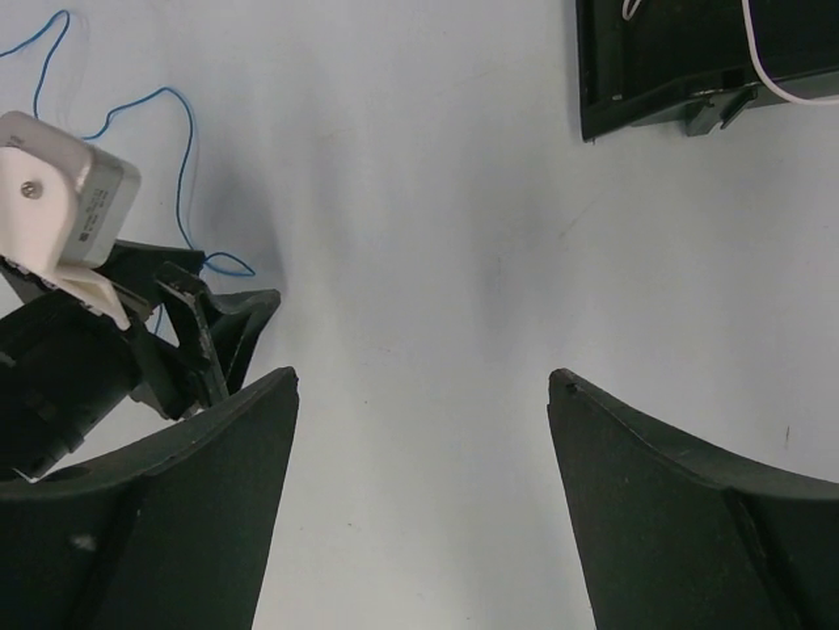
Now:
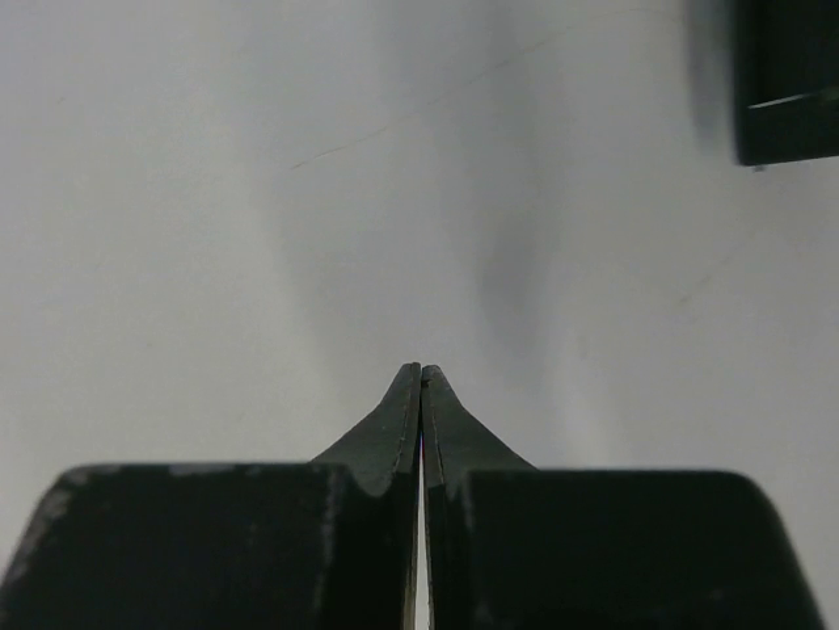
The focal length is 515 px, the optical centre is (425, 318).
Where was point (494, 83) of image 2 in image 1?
[442, 96]
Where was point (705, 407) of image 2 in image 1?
[565, 309]
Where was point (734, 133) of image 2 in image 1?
[579, 132]
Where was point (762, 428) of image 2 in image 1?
[600, 323]
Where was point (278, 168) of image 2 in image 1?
[296, 144]
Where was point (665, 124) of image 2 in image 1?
[541, 126]
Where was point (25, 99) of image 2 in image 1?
[116, 89]
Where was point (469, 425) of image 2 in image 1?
on the gripper
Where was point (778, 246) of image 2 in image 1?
[605, 201]
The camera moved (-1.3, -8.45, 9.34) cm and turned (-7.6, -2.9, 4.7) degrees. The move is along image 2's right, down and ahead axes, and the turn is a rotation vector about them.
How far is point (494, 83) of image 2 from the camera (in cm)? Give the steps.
Match in image 1: (442, 96)
Lens distortion: small
Corrected for the turn = (442, 96) rotated by (7.6, 2.9, -4.7) degrees = (448, 7)
Disparity in y = 7 - 83 = -76 px
Pixels from centre = 7 - 318 = -311 px
Depth = (focal length * move down - pixels from centre * move ahead) / disparity = (515 * (-8.45) - (-311) * 9.34) / (-76) = (-4351.75 - (-2904.74)) / (-76) = -1447.01 / (-76) = 19.0 cm
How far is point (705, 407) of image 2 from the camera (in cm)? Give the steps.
Match in image 1: (565, 309)
Lens distortion: small
Corrected for the turn = (565, 309) rotated by (7.6, 2.9, -4.7) degrees = (591, 227)
Disparity in y = 227 - 407 = -180 px
Pixels from centre = 227 - 318 = -91 px
Depth = (focal length * move down - pixels from centre * move ahead) / disparity = (515 * (-8.45) - (-91) * 9.34) / (-180) = (-4351.75 - (-849.94)) / (-180) = -3501.81 / (-180) = 19.5 cm
